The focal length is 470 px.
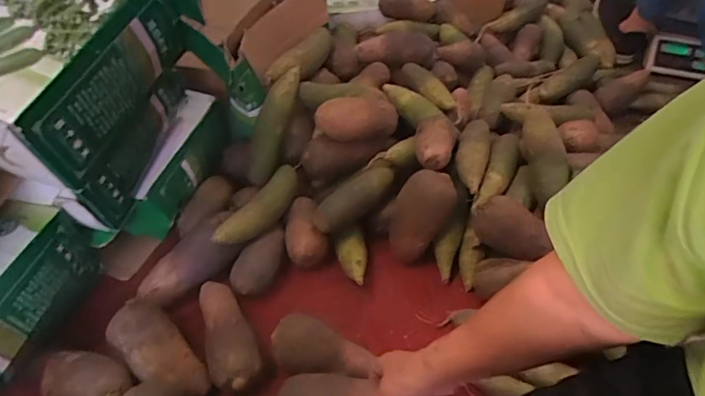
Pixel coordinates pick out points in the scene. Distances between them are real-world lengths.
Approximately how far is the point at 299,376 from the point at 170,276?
25.7 cm

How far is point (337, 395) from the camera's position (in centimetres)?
57.2

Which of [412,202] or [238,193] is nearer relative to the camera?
[412,202]

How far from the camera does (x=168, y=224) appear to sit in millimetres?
787

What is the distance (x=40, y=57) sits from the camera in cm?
50.5

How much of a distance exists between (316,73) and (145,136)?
1.168ft

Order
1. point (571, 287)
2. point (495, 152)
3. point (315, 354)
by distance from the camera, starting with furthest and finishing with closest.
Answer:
point (495, 152)
point (315, 354)
point (571, 287)

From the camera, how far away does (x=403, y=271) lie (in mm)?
789

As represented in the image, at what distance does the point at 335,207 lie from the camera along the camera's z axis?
771mm

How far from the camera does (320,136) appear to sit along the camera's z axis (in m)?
0.847

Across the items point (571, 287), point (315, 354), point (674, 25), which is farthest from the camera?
point (674, 25)

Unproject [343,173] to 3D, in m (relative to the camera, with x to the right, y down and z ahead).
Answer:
(-0.017, -0.047, 0.899)

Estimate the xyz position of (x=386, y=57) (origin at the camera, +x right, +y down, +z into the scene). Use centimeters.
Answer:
(7.7, -31.9, 106.5)

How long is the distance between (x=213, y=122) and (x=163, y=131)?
10.7 cm

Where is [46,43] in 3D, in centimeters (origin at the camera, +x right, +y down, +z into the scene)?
(-33.9, -17.1, 51.8)

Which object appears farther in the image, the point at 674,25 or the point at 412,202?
the point at 674,25

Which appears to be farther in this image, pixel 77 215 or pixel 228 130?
pixel 228 130

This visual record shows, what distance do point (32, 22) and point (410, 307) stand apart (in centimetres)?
63.0

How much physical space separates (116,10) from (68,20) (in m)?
0.053

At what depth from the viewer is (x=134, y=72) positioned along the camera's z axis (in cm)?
61.3

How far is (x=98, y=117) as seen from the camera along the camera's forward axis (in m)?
0.567

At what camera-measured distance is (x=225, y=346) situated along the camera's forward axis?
2.062 feet

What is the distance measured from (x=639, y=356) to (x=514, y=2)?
134.4cm
